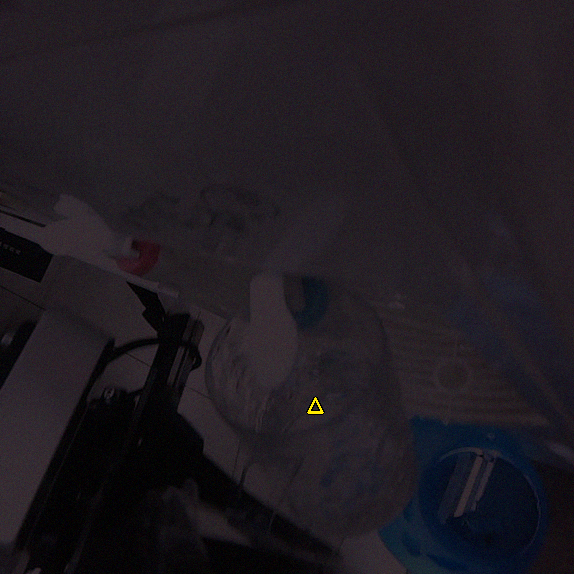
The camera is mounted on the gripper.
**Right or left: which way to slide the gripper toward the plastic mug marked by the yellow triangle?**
right

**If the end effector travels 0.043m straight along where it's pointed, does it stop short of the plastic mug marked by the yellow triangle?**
yes

